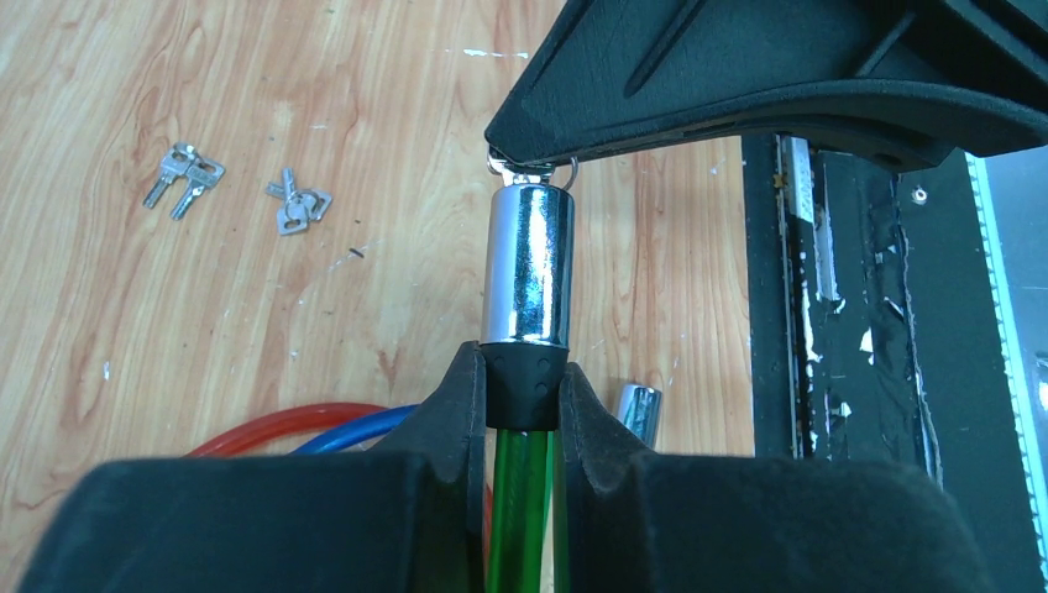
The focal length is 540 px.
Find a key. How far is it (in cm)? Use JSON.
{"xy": [179, 157], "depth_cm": 31.7}
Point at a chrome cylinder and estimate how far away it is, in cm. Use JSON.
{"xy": [533, 206], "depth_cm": 12.7}
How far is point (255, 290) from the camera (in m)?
0.299
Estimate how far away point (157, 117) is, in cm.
32.8
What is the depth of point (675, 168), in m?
0.336
